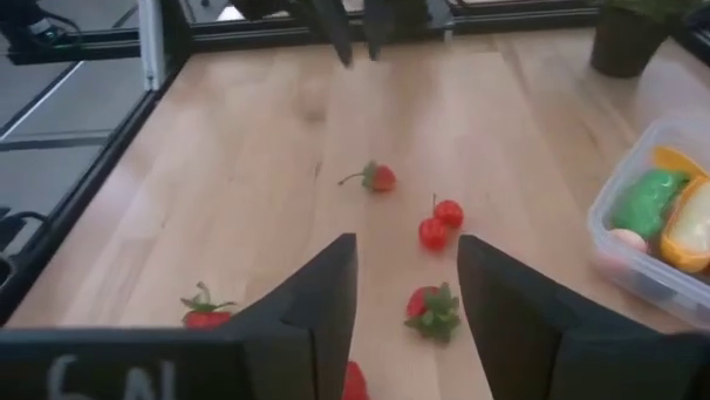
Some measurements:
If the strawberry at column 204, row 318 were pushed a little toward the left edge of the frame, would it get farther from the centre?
yes
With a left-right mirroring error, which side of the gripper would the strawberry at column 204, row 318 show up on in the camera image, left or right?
right
